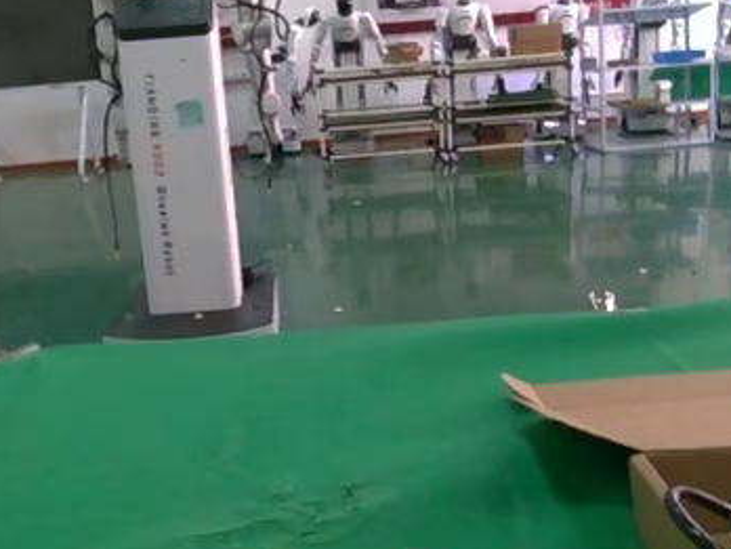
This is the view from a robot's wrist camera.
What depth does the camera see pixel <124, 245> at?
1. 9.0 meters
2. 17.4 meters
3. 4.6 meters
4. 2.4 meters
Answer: 3
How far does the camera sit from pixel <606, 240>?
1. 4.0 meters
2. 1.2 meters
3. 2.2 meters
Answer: 1
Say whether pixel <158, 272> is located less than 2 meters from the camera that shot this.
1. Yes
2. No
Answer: 2
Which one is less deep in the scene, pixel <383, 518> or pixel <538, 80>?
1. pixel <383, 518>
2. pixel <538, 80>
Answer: 1
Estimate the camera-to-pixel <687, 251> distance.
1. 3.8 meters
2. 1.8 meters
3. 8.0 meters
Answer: 1
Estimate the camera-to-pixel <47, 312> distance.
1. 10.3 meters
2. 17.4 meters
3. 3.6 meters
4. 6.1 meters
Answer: 3
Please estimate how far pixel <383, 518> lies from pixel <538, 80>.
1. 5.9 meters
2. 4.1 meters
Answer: 1
